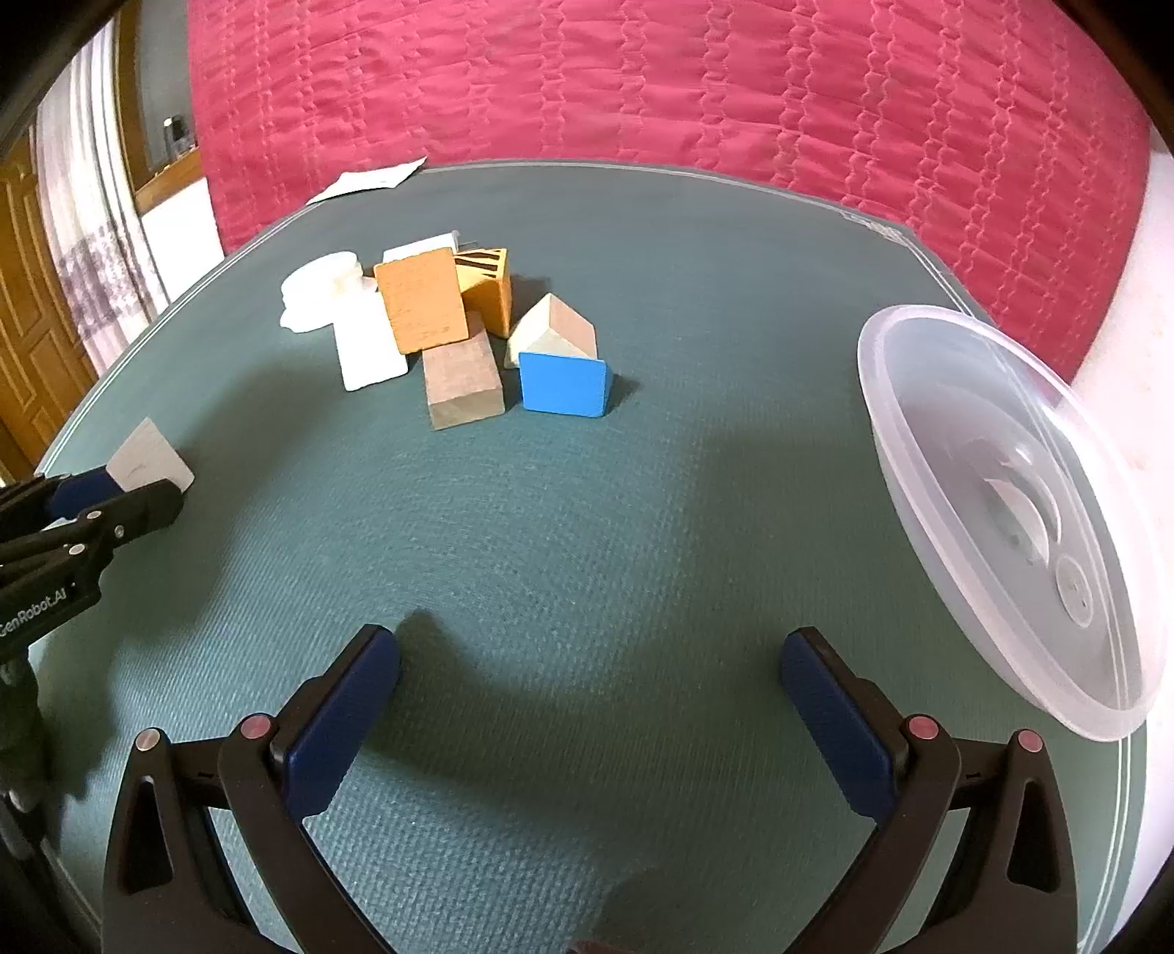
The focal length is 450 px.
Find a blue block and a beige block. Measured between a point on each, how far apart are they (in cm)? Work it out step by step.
Blue block: pixel (556, 385), depth ≈ 15.5 cm
Beige block: pixel (552, 326), depth ≈ 16.9 cm
Difference in the image plane ≈ 2.8 cm
Depth difference = 16.9 - 15.5 = 1.4 cm
Straight-line distance = √(difference in the image plane² + depth difference²) = √(2.8² + 1.4²) = 3.1 cm
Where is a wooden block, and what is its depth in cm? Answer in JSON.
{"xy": [422, 289], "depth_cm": 14.8}
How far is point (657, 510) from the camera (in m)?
0.14
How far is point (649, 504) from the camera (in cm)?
14.0
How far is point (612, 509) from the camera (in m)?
0.14
